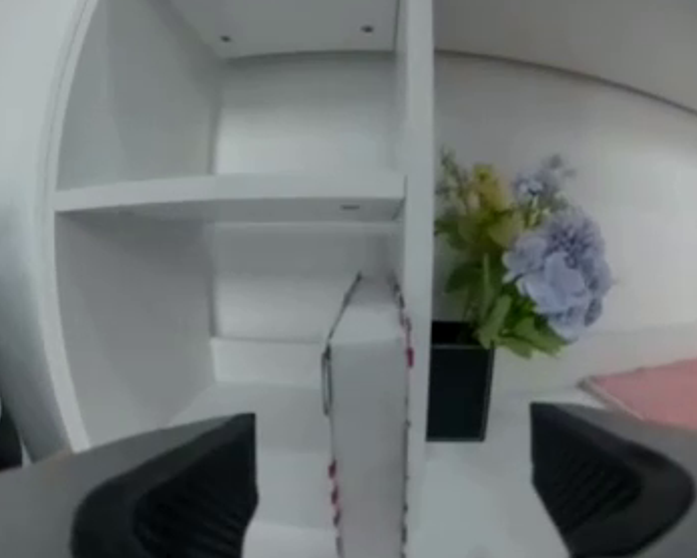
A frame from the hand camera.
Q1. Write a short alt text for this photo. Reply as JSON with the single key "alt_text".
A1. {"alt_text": "Gripper view of a white shelf unit holding a narrow white box-like object, beside flowers in a black pot"}

Q2. How far off is the dark pot near (460, 382) from whoever took this picture (meters)? Digits only.
A2. 0.295

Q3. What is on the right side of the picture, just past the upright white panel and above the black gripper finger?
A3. It is a bunch of blue and yellow flowers with green leaves in a black pot.

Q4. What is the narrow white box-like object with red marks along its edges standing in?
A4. It is standing in the lower compartment of the white shelf unit.

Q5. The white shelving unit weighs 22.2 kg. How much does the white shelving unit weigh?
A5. The white shelving unit weighs 22.2 kg.

Q6. Estimate depth: point (591, 39). I need it in meters. Digits only.
A6. 0.257

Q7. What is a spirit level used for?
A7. A spirit level is used to check whether a surface is perfectly horizontal or vertical.

Q8. Not the pixel distance, the real one: how far is point (382, 41) from point (248, 298) (meters)? Digits only.
A8. 0.398

Q9. Which has the lower depth value, the white shelf near (238, 191) or the point near (372, 438)?
A9. point near (372, 438)

